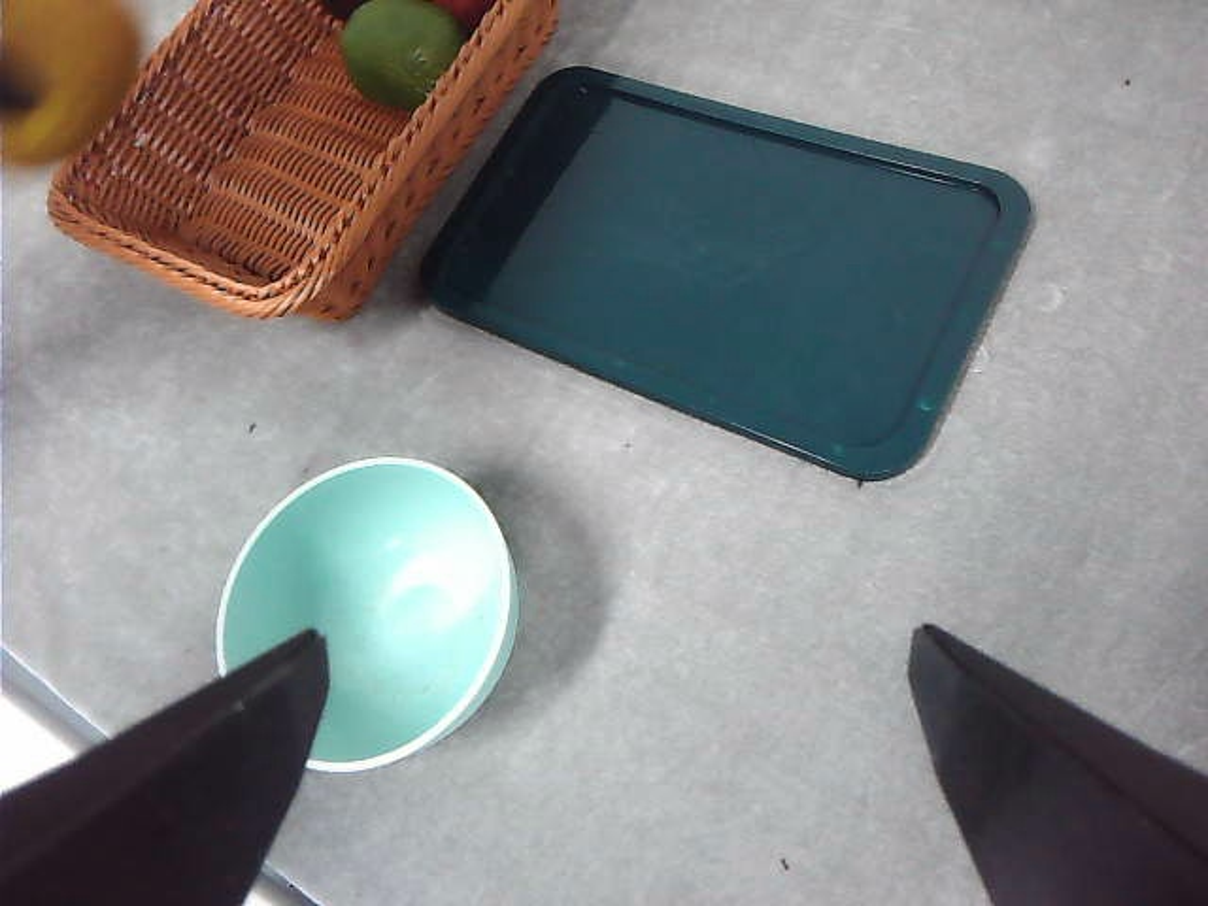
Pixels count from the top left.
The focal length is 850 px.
**The length of the black tray is what in mm? Roughly is fine. Just the number.**
273

